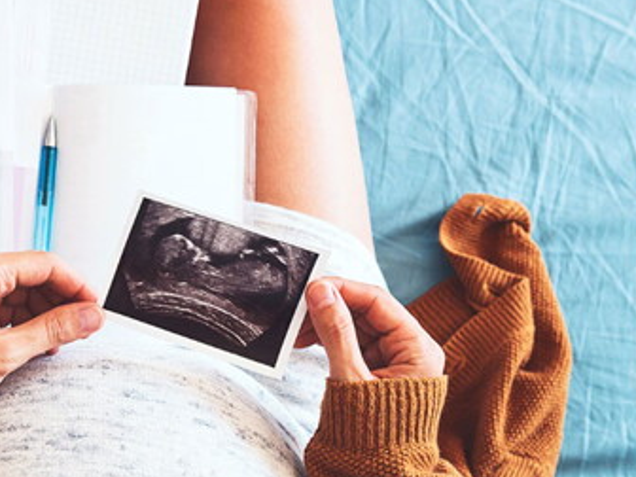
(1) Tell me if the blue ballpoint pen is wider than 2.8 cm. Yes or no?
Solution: No
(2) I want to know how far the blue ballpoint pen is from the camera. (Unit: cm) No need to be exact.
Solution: ~118 cm
